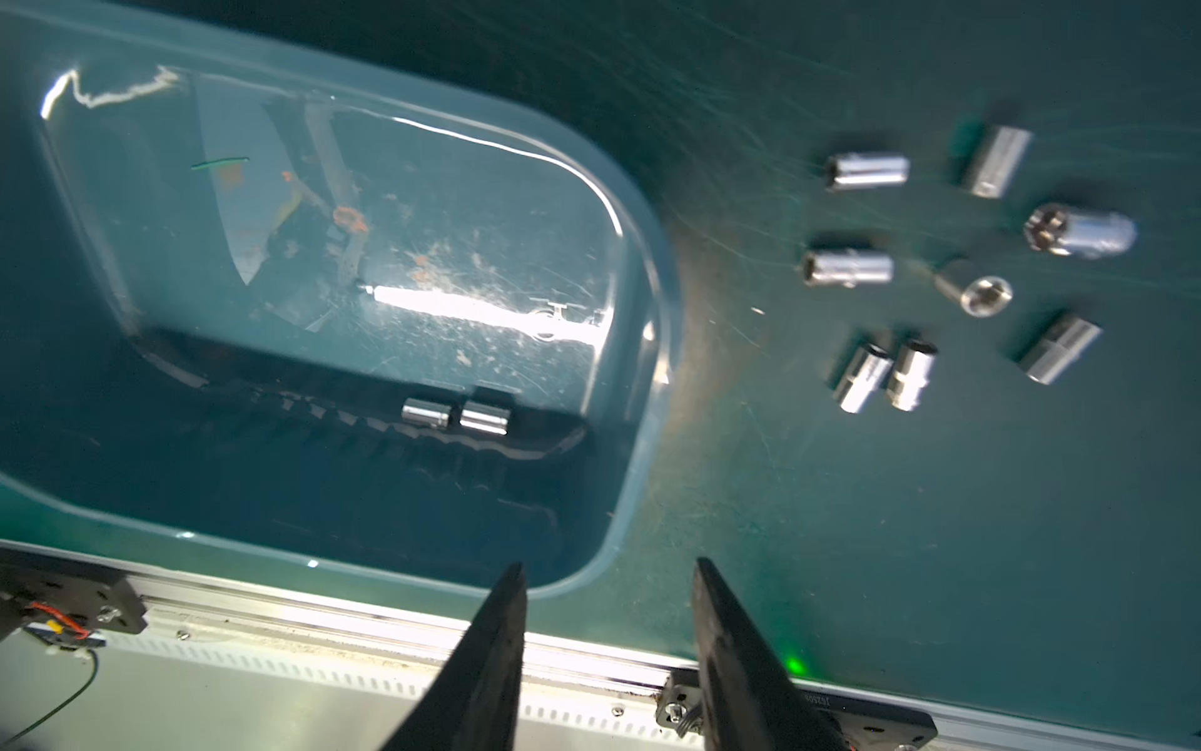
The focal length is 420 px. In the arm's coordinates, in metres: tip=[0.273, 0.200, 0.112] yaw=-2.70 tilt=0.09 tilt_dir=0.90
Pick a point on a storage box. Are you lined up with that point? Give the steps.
Storage box: at (488, 213)
Going straight down, the gripper lands at: (625, 472)
Offset right in the picture ≈ -0.055 m
Offset up in the picture ≈ 0.061 m
Picture right, in the arm's axes = (cos(yaw), sin(yaw)) = (cos(-2.70), sin(-2.70)) = (-0.904, -0.427)
Picture up, in the arm's axes = (-sin(yaw), cos(yaw)) = (0.427, -0.904)
Move = offset right × picture right + offset up × picture up = -0.055 × (-0.904, -0.427) + 0.061 × (0.427, -0.904) = (0.076, -0.032) m
New position = tip + move = (0.273, 0.200) + (0.076, -0.032) = (0.349, 0.168) m
Length of the move = √(0.076² + (-0.032)²) = 0.082 m
Lined up (within 0.02 m)? 0.082 ≥ 0.02, so no
